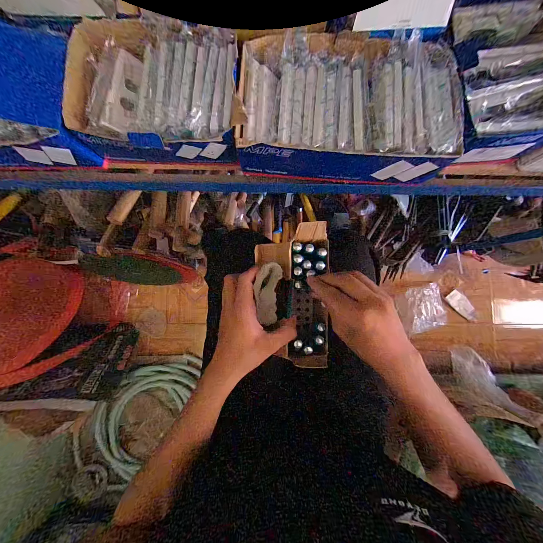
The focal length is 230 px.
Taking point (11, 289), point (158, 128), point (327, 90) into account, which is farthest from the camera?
point (11, 289)

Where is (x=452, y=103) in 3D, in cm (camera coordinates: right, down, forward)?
(23.7, -22.1, 30.3)

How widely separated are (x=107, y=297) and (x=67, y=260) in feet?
0.721

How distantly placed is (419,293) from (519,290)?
1.786 ft

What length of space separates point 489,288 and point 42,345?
1904 mm

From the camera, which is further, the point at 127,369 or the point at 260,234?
the point at 127,369

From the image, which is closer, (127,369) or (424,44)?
(424,44)

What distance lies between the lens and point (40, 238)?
786mm

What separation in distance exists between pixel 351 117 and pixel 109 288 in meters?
1.131

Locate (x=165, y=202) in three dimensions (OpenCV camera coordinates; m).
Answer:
(-0.337, -0.219, 0.734)

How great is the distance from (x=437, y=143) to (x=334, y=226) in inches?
22.41

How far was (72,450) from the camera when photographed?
853 millimetres

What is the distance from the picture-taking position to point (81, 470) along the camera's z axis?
2.837 feet

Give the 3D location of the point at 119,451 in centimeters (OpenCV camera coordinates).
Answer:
(-62.1, 73.7, 94.6)

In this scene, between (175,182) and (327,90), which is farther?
(175,182)

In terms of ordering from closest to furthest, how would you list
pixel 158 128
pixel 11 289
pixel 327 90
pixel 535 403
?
1. pixel 158 128
2. pixel 327 90
3. pixel 11 289
4. pixel 535 403

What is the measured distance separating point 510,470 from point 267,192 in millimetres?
1047

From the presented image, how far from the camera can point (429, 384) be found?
0.950 ft

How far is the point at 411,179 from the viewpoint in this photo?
355 mm

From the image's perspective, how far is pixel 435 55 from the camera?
30.9 centimetres

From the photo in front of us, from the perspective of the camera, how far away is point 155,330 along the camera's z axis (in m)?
1.085

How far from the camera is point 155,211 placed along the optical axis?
0.729 metres

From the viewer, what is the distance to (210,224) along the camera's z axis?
2.935ft
